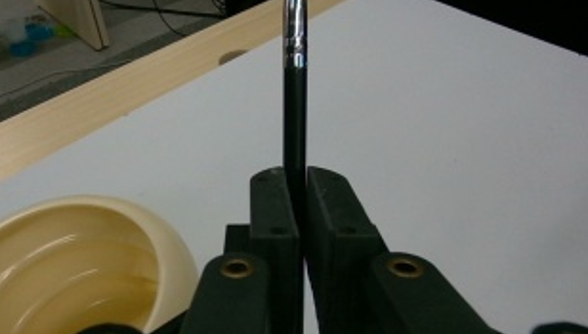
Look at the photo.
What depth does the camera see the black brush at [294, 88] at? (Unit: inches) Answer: 3.7 inches
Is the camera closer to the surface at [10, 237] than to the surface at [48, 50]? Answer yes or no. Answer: yes
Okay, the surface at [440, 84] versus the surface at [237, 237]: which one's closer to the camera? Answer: the surface at [237, 237]
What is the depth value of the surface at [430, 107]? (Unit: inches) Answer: 15.6 inches
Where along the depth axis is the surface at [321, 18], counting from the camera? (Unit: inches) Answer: 19.6 inches
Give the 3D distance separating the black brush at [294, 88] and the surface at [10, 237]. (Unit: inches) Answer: 5.7 inches
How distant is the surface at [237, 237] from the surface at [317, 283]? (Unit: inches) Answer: 0.7 inches
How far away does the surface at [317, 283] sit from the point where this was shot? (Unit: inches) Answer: 3.2 inches
